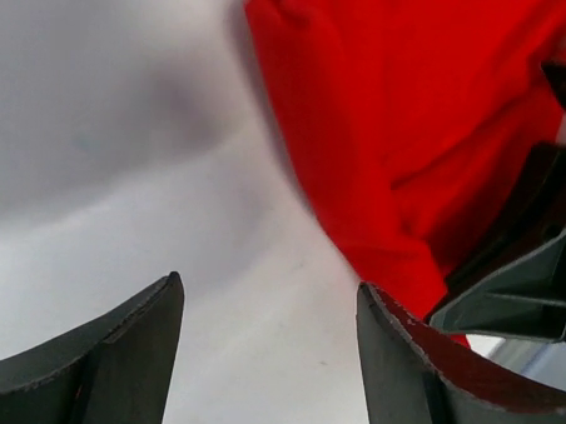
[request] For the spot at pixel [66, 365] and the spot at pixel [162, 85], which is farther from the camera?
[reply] spot at pixel [162, 85]
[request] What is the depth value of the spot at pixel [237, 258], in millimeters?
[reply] 225
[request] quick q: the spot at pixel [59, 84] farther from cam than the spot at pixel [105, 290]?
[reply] Nope.
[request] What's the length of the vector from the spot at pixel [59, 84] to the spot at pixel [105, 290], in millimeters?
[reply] 80
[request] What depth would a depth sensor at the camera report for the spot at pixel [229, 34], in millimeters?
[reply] 184
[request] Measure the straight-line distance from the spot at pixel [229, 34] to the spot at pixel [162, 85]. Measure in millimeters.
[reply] 32
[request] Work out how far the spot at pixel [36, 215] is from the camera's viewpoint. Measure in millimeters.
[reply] 168
